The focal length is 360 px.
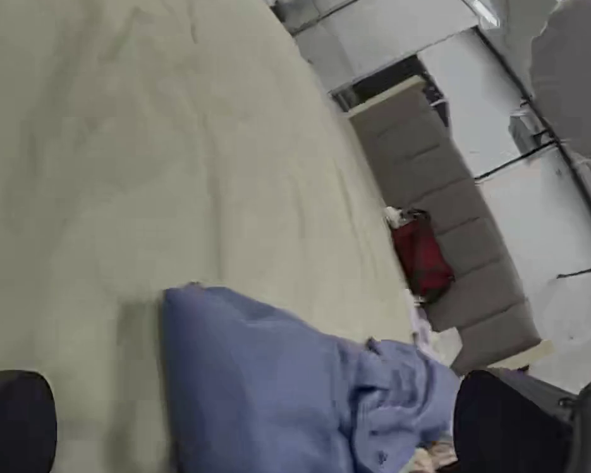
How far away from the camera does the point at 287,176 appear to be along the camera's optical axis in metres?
0.371

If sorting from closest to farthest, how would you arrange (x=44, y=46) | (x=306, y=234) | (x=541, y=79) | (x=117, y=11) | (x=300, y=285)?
1. (x=44, y=46)
2. (x=117, y=11)
3. (x=300, y=285)
4. (x=306, y=234)
5. (x=541, y=79)

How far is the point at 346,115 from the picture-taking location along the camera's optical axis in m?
1.473

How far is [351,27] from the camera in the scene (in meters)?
2.957

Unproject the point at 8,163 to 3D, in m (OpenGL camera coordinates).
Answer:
(-0.094, 0.022, -0.091)

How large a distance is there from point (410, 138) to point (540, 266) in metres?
5.679

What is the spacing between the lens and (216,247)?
0.638ft

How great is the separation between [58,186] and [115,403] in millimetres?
78

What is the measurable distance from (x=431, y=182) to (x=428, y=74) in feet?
12.146

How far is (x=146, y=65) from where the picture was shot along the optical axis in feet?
0.633

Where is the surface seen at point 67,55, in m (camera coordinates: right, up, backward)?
(-0.105, 0.083, -0.130)

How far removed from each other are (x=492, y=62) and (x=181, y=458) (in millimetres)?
8264

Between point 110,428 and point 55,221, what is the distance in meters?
0.071

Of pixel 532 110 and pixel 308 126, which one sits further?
pixel 532 110

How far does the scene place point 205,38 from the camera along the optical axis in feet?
1.018

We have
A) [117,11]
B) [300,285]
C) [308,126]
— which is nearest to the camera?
[117,11]

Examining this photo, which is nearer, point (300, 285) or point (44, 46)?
point (44, 46)

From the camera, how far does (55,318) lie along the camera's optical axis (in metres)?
0.092

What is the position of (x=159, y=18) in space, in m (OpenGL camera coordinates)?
(-0.105, 0.171, -0.233)

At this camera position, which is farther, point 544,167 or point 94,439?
point 544,167

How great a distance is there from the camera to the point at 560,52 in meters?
1.238

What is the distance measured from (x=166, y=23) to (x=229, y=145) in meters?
0.117

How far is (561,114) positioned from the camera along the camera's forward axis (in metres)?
1.300
